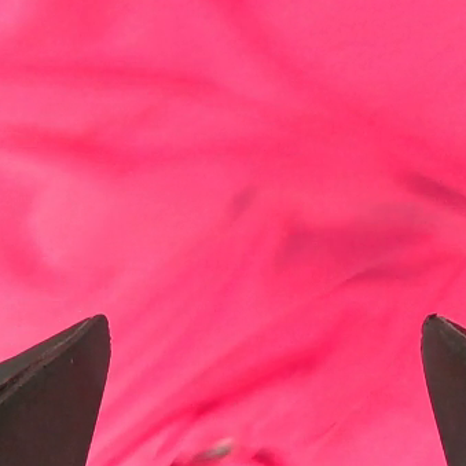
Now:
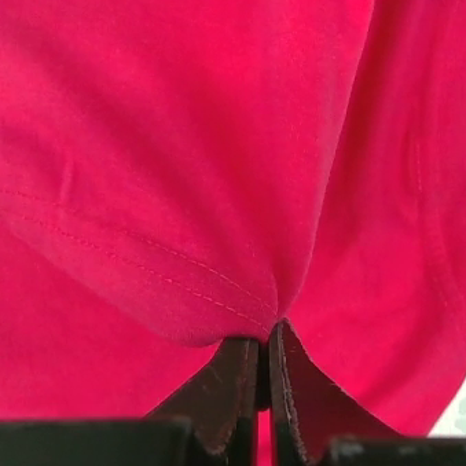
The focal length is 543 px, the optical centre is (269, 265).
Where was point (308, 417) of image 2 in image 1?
on the gripper
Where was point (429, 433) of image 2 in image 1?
on the gripper
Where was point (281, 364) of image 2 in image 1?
on the gripper
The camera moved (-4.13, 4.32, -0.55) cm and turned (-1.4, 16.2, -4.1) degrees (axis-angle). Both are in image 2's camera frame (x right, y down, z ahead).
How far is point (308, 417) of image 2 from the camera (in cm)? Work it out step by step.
In image 1: it moves with the camera, so can't triangulate
Depth by eye: about 8.0 cm
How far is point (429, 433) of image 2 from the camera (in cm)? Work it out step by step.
In image 1: it moves with the camera, so can't triangulate
Depth by eye: about 3.3 cm
